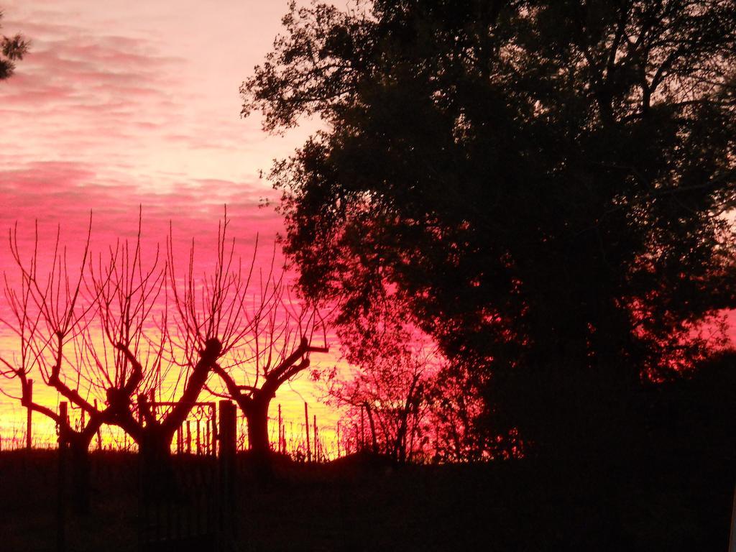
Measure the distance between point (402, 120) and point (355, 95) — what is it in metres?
4.37

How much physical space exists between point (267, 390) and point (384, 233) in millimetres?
3874

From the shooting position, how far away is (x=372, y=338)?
2078 centimetres

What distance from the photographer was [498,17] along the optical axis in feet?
58.6

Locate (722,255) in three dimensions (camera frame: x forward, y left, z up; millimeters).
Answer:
(16062, -6387, 369)

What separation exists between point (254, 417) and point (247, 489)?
143 centimetres

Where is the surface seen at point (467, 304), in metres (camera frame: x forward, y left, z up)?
(16.25, -1.81, -0.52)

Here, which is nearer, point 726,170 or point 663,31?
point 726,170

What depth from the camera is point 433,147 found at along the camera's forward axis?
17.0m

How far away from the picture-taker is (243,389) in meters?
17.8

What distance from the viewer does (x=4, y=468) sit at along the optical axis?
17.7 m

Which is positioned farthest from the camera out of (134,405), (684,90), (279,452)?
(279,452)

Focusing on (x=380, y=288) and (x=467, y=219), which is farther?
(x=380, y=288)

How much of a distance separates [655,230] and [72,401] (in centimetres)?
1047

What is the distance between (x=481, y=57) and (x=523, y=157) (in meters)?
2.77

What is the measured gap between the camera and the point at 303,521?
14758mm

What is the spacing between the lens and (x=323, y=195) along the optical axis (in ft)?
69.0

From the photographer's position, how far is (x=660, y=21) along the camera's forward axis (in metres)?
18.4

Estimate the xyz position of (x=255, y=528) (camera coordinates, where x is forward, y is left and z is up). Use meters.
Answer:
(14.07, 1.77, -3.98)

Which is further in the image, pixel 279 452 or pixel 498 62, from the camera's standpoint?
pixel 279 452

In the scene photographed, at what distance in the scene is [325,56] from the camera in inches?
874

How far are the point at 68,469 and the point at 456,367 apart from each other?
8.46 metres

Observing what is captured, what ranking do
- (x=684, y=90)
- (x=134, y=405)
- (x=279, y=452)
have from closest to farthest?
(x=134, y=405) → (x=684, y=90) → (x=279, y=452)
